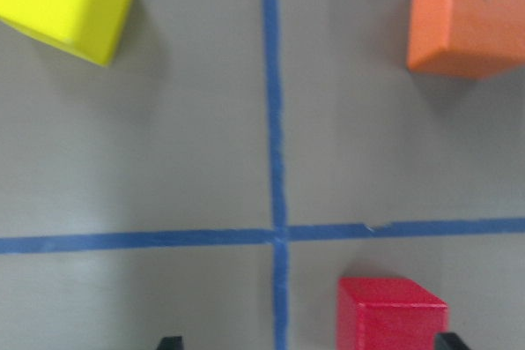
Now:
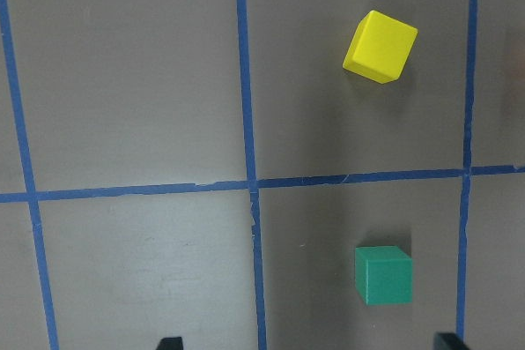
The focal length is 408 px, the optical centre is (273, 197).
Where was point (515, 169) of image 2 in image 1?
[370, 232]
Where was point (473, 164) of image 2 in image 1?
[291, 221]
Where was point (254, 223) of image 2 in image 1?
out of view
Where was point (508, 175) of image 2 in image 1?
[356, 241]
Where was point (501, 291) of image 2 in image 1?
out of view
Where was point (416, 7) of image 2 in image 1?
out of view
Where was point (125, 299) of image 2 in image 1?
out of view
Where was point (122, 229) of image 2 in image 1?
out of view
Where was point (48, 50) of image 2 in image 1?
out of view
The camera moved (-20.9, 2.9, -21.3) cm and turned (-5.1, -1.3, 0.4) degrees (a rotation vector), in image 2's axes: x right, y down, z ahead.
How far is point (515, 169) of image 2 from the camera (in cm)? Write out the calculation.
Same point in image 1: (370, 232)
Lens distortion: small
With the camera's turn undone = (370, 232) rotated by (5.1, 1.3, -0.4) degrees = (380, 195)
Disparity in x = 380 − 515 = -135 px
Pixels from centre = 380 − 273 = 107 px
Depth = (focal length × move right − pixels from centre × move ahead) ÷ disparity = (408 × (-20.9) − 107 × (-21.3)) ÷ (-135) = (-8527.2 − (-2279.1)) ÷ (-135) = -6248.1 ÷ (-135) = 46.3 cm
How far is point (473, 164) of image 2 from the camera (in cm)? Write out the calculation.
Same point in image 1: (291, 221)
Lens distortion: small
With the camera's turn undone = (291, 221) rotated by (5.1, 1.3, -0.4) degrees = (300, 184)
Disparity in x = 300 − 473 = -173 px
Pixels from centre = 300 − 273 = 27 px
Depth = (focal length × move right − pixels from centre × move ahead) ÷ disparity = (408 × (-20.9) − 27 × (-21.3)) ÷ (-173) = (-8527.2 − (-575.1)) ÷ (-173) = -7952.1 ÷ (-173) = 46.0 cm
